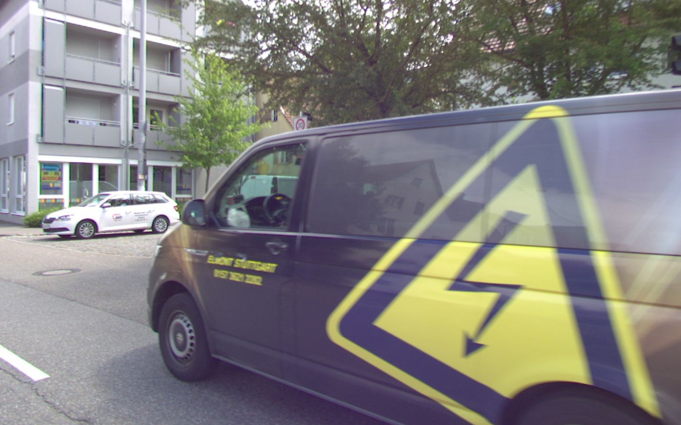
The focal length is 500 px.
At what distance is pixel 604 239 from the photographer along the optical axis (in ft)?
6.47

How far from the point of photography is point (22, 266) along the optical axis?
32.8 feet

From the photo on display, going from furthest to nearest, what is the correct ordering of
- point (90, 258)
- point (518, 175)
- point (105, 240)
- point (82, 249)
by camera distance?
point (105, 240) → point (82, 249) → point (90, 258) → point (518, 175)

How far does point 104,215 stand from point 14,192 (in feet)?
36.5

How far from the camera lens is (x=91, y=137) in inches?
894

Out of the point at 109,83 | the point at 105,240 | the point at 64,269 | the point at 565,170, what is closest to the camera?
the point at 565,170

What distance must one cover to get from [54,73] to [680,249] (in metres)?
24.8

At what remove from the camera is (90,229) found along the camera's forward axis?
588 inches

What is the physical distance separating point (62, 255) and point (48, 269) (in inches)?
86.3

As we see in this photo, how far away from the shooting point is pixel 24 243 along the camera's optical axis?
590 inches

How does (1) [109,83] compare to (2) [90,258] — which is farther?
(1) [109,83]

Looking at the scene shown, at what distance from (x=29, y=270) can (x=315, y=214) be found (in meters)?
8.58

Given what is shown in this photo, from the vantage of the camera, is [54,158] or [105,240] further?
[54,158]

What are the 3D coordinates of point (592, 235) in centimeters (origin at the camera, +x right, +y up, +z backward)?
(99, -9, -199)

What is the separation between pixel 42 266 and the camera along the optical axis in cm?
1009

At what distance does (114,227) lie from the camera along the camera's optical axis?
15.5m

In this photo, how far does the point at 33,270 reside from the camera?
948 centimetres

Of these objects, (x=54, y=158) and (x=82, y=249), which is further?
(x=54, y=158)

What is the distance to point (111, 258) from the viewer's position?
11.1m

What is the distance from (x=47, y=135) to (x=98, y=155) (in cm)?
234

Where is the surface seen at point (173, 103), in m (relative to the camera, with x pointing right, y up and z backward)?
(-8.77, 5.57, -25.69)

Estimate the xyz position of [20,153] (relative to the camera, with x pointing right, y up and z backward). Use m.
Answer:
(-14.29, 2.58, -21.78)

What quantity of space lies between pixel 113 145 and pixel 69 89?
9.94 feet
